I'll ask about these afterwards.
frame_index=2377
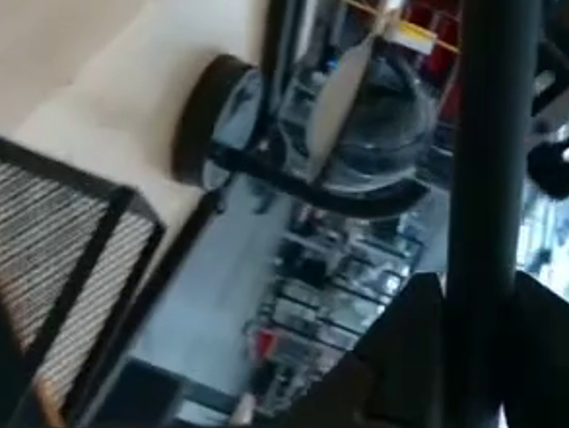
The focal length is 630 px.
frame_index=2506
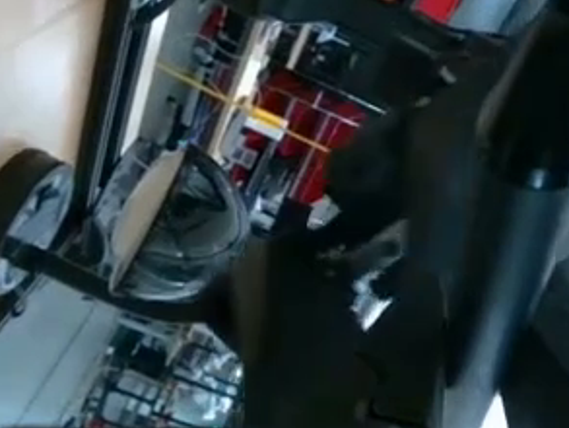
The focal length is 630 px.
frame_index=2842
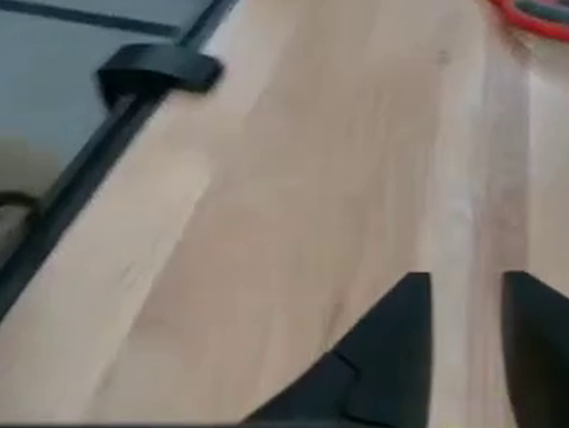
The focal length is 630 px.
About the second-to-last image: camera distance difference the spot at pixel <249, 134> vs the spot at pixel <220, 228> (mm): 2575
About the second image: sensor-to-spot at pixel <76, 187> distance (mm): 743
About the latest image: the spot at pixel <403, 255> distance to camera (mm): 253
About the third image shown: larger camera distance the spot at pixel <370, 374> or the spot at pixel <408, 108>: spot at pixel <408, 108>
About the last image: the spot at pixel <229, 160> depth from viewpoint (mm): 297
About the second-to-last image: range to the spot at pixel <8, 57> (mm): 471
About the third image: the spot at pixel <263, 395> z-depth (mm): 216
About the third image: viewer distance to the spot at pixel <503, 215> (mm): 265
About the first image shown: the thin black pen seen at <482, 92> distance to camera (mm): 78
